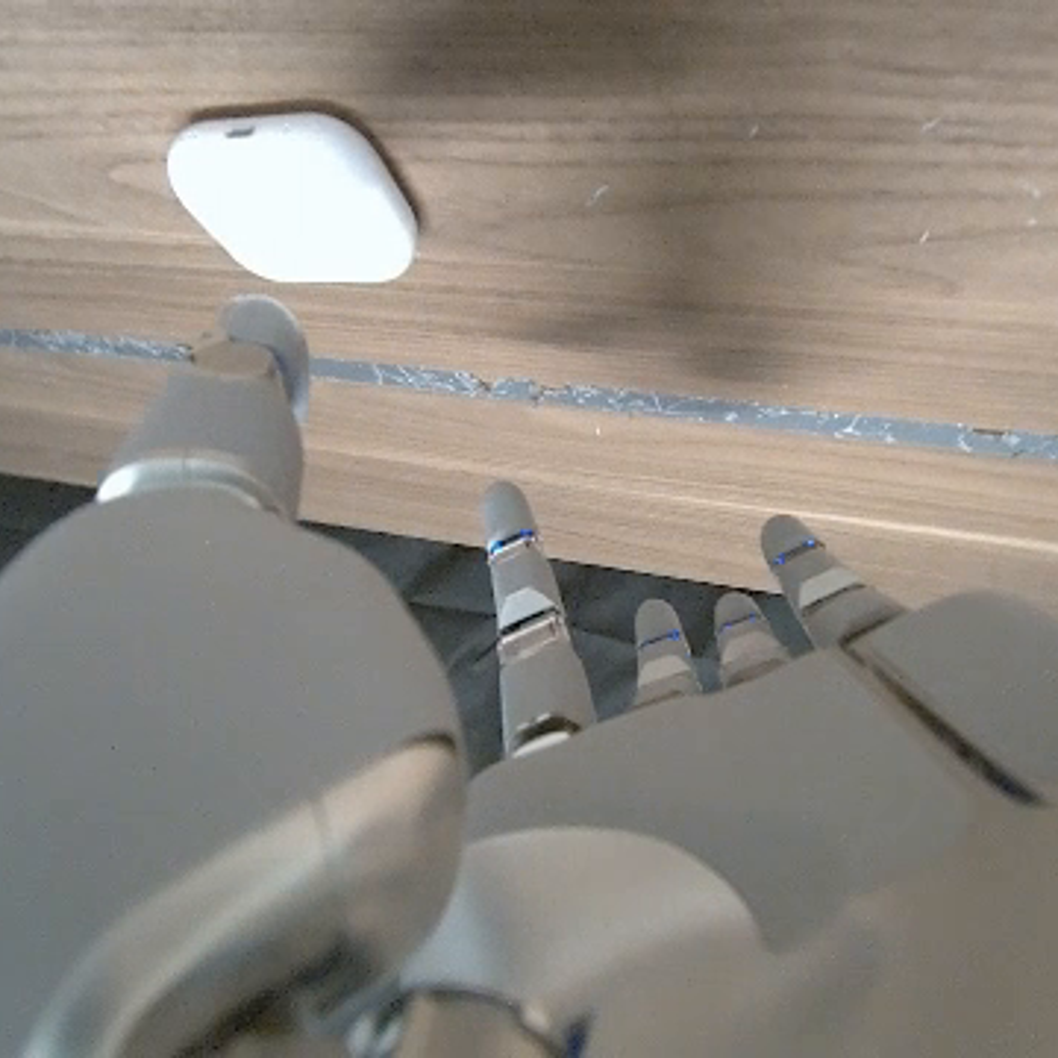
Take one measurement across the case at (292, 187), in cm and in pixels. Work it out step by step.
True size ≈ 4.9 cm
Edge pixels: (292, 110), (292, 283)
Apparent size = 283 - 110 = 173 px
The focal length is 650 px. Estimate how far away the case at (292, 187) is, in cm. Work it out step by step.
Distance = focal length × true size / apparent size = 650 × 4.9 / 173 = 18.4 cm
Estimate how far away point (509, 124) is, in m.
0.154
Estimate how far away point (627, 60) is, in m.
0.134
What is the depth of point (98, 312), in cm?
27.9
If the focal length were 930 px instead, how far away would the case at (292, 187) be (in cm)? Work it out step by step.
Distance = focal length × true size / apparent size = 930 × 4.9 / 173 = 26.3 cm
